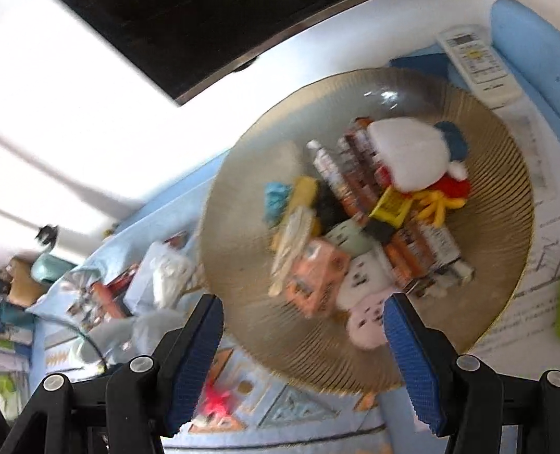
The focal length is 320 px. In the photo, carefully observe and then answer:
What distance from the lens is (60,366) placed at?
0.496 meters

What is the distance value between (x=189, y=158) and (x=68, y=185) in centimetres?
20.2

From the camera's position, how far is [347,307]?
0.243 m

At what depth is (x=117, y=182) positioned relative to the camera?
0.438 metres

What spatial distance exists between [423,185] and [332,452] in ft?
0.778

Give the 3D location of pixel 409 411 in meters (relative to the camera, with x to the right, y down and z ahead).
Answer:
(0.102, 0.152, 0.215)

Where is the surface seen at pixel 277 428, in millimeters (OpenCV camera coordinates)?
(-5, 193, 263)

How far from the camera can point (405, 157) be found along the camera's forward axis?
0.705 ft

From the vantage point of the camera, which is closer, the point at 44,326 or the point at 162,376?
the point at 162,376

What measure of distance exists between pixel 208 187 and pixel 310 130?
149 mm

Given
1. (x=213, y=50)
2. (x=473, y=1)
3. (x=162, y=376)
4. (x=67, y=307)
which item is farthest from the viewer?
(x=67, y=307)

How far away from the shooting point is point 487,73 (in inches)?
10.41

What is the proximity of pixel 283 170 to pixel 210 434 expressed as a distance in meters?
0.301

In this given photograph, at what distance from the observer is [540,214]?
21.0 centimetres

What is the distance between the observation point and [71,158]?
0.374 m

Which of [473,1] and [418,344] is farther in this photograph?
[473,1]

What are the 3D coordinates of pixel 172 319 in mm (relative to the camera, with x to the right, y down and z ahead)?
(-117, 100, 324)

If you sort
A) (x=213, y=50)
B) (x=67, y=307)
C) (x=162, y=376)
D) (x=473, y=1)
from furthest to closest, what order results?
(x=67, y=307), (x=473, y=1), (x=213, y=50), (x=162, y=376)

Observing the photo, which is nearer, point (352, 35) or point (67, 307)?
point (352, 35)

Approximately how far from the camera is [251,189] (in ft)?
1.039

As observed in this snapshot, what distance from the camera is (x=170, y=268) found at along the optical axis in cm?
36.5

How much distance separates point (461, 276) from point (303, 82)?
28.6cm

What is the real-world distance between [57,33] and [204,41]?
7.56 inches
